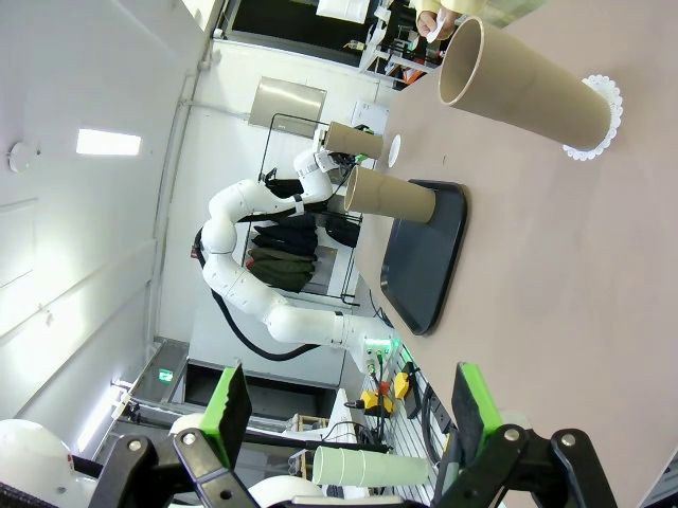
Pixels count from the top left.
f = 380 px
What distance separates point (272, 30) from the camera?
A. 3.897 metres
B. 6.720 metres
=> A.
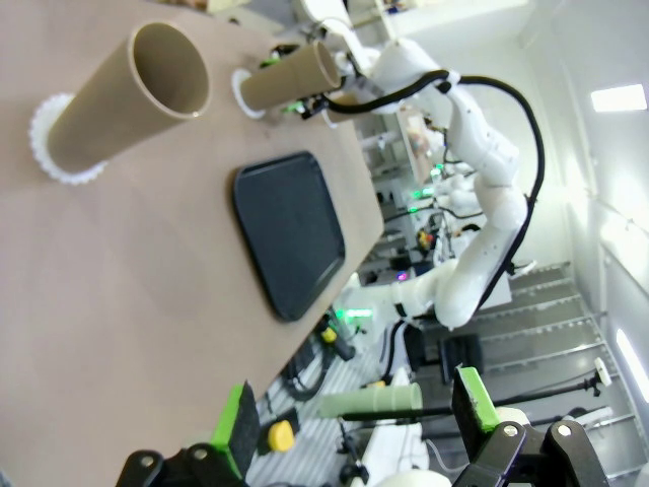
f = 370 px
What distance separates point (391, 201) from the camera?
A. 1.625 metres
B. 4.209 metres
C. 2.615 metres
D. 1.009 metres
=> C.
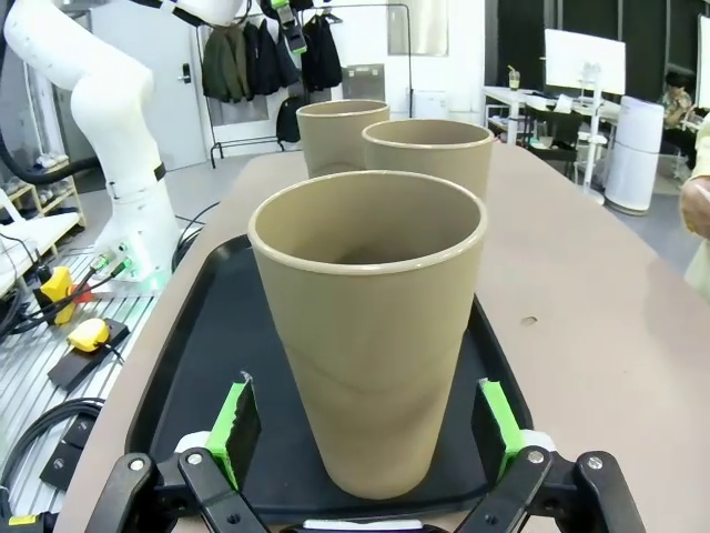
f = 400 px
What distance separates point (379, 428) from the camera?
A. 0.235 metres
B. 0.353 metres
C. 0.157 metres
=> C.
